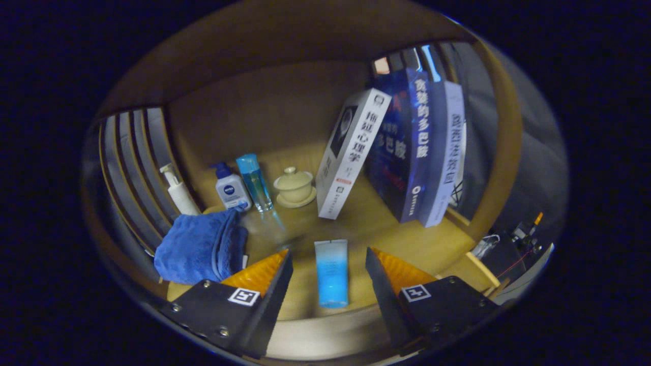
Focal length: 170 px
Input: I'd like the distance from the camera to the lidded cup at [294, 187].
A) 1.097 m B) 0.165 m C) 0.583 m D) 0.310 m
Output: D
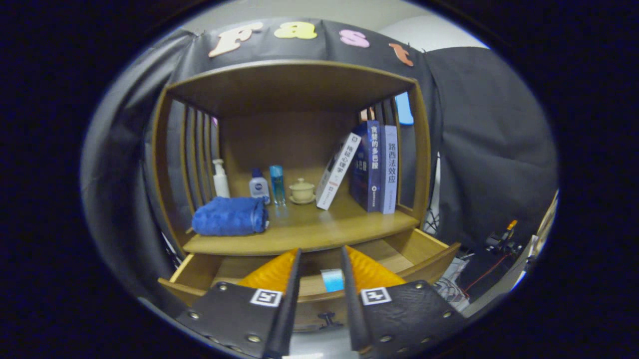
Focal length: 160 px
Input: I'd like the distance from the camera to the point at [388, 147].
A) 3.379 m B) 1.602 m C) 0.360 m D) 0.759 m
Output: C
